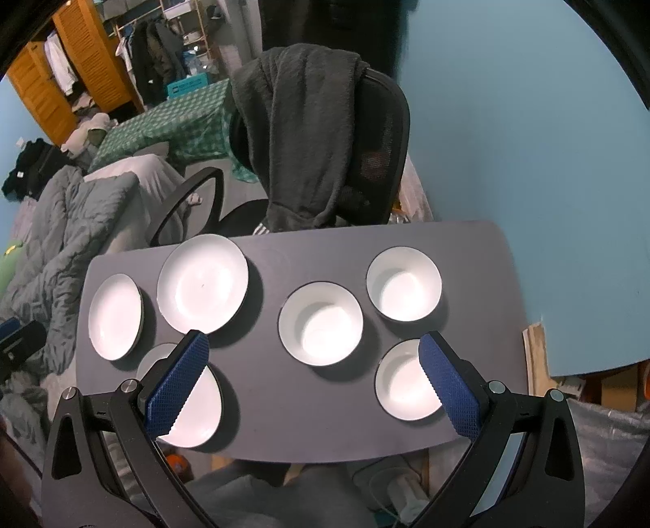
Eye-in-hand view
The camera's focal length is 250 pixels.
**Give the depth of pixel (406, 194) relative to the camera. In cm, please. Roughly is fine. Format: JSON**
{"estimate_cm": 97}

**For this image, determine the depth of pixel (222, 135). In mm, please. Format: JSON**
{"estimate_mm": 1316}

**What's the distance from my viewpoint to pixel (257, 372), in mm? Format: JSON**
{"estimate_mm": 345}

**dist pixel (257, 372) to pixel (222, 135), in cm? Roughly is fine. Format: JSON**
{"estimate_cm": 144}

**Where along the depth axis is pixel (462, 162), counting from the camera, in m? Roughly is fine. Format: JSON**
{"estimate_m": 0.52}

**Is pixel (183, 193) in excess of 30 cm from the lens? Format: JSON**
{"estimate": true}

